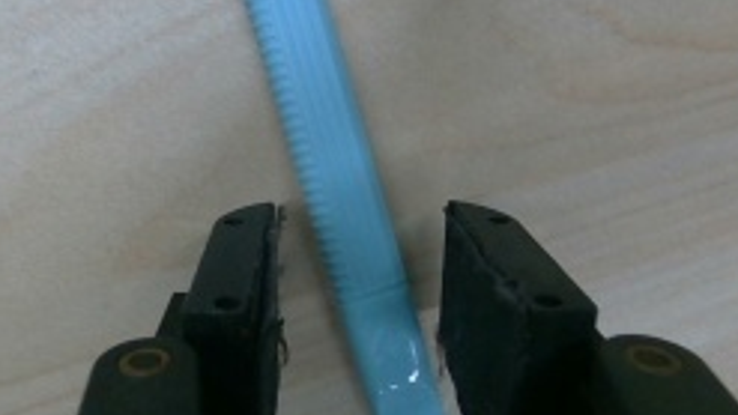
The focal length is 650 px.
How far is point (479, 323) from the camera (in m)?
0.080
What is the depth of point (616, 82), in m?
0.112
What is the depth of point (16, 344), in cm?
11.4
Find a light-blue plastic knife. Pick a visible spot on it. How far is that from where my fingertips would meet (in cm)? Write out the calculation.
Where the fingertips would meet: pixel (366, 252), depth ~ 11.4 cm
Light-blue plastic knife: pixel (330, 150), depth ~ 11.0 cm
Forward = object depth - fingertip depth = 11.0 - 11.4 = -0.4 cm
Right of the fingertips ~ -0.6 cm
Down from the fingertips ~ -1.7 cm
Straight-line distance = sqrt(forward**2 + right**2 + down**2) = sqrt((-0.4)**2 + (-0.6)**2 + (-1.7)**2) = 1.8 cm
